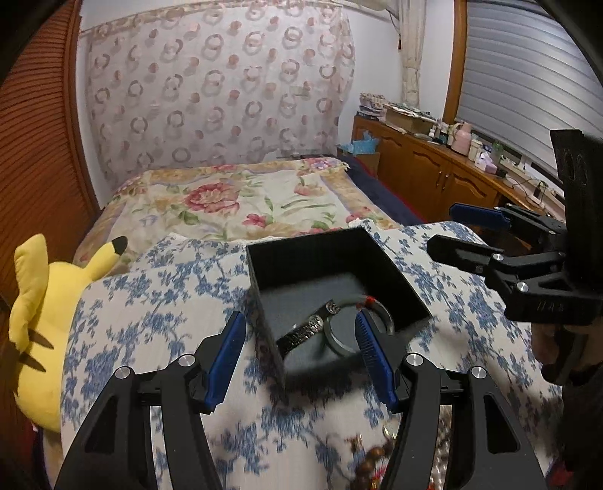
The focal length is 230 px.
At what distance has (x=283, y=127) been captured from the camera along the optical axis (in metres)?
1.792

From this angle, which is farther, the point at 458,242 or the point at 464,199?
the point at 464,199

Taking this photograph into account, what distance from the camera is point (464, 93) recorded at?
3.799 ft

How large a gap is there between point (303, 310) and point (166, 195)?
1019mm

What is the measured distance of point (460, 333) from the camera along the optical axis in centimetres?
21.3

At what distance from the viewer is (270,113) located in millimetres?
1674

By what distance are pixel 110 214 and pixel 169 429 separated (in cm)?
111.0

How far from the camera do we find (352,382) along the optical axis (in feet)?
0.582

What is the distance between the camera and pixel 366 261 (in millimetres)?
249

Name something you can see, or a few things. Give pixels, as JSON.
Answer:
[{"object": "silver bangle", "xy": [305, 332]}, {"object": "black box", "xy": [264, 302]}, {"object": "green bangle", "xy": [337, 343]}]

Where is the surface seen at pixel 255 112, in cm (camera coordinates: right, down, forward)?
(-38.1, -119.9, 163.0)

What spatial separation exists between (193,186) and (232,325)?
1.132 meters

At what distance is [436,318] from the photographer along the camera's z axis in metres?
0.230

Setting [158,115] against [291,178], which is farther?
[158,115]

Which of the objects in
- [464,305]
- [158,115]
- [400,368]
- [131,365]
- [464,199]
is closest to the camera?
[400,368]

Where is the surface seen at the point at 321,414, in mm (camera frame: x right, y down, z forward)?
(16, 127, 156)

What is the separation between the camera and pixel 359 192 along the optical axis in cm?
108.6

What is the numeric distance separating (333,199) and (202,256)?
24.98 inches
